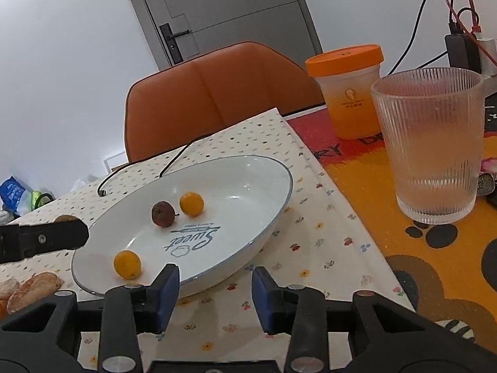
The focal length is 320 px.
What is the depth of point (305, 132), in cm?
45.6
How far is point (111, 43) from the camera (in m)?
1.579
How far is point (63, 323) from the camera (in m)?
0.071
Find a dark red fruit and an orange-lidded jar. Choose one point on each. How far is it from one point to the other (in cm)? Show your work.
Dark red fruit: pixel (163, 211), depth ≈ 32.2 cm
Orange-lidded jar: pixel (344, 73), depth ≈ 32.9 cm
Gap in the image plane ≈ 25.5 cm
Depth gap = 32.9 - 32.2 = 0.7 cm
Straight-line distance = √(gap in the image plane² + depth gap²) = √(25.5² + 0.7²) = 25.5 cm
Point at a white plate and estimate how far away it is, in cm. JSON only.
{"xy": [246, 192], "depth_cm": 31.2}
